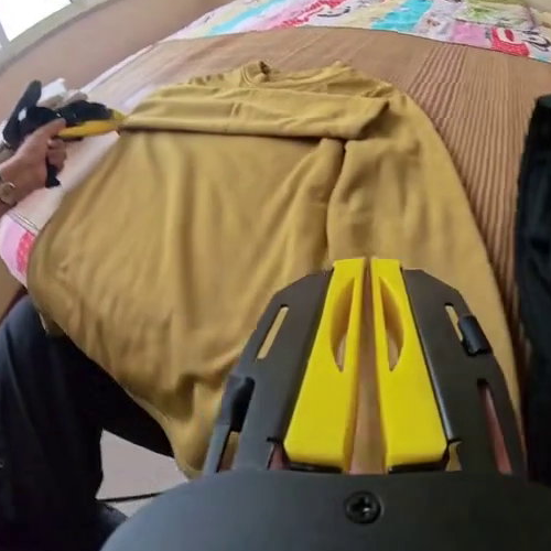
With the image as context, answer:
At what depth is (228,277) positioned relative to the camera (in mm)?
330

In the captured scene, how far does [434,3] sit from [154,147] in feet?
4.221

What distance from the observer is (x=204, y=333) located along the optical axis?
0.302 metres

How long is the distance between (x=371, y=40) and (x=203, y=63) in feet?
1.593

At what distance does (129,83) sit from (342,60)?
28.96 inches

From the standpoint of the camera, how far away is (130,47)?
1.550m

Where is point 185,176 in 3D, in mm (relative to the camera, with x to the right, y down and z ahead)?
(-136, -141, 443)

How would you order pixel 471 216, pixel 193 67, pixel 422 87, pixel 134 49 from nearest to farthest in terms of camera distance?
pixel 471 216 → pixel 422 87 → pixel 193 67 → pixel 134 49

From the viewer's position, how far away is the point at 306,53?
67.1 centimetres

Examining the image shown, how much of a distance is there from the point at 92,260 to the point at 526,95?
0.809 meters

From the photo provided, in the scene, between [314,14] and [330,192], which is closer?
[330,192]

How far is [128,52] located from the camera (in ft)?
5.106

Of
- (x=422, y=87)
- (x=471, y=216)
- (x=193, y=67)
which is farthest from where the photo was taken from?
(x=193, y=67)

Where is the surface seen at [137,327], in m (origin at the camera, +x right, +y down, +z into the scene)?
(-0.150, 0.054, 0.322)

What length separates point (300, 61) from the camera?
64.3 cm

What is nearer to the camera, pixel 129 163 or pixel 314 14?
pixel 129 163

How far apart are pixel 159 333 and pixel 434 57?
780 mm

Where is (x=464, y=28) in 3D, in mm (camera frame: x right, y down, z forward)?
(556, -830, 689)

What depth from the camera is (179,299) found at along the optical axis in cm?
32.8

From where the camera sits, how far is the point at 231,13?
122.5 cm

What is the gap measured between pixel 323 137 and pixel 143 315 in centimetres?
32.5

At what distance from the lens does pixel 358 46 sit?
2.119 ft

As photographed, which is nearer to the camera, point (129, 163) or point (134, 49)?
point (129, 163)
